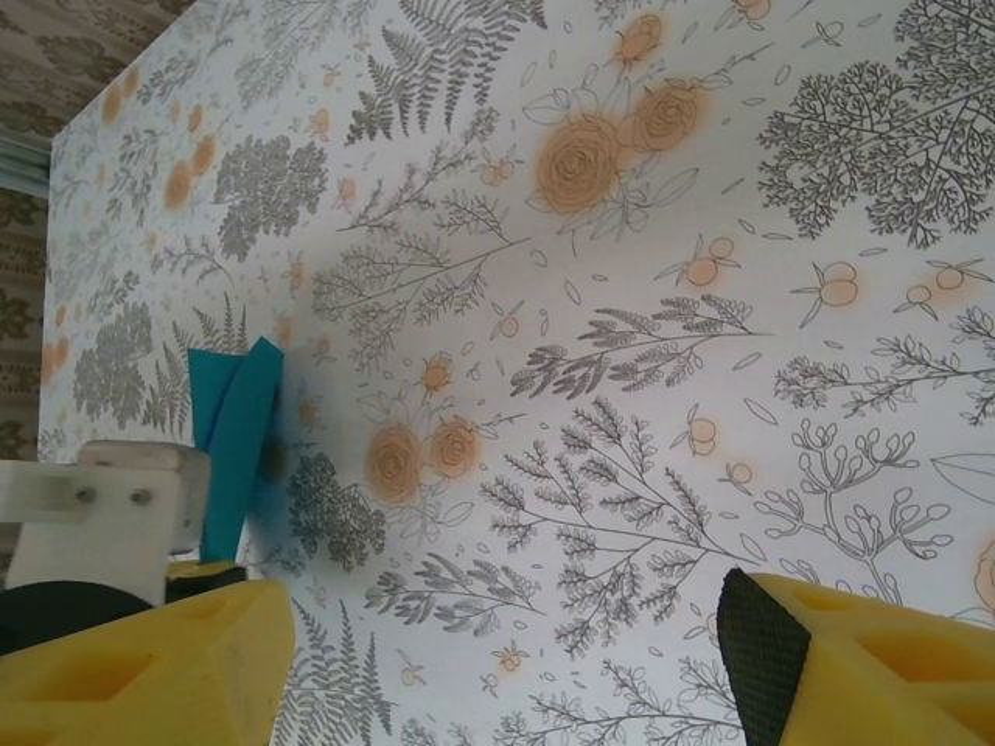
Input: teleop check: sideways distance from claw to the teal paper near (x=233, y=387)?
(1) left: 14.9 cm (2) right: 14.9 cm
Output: (1) left: 14.9 cm
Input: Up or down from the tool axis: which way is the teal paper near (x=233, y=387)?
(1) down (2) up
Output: (1) down
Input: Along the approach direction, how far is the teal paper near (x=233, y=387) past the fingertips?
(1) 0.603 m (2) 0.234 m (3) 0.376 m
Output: (2) 0.234 m
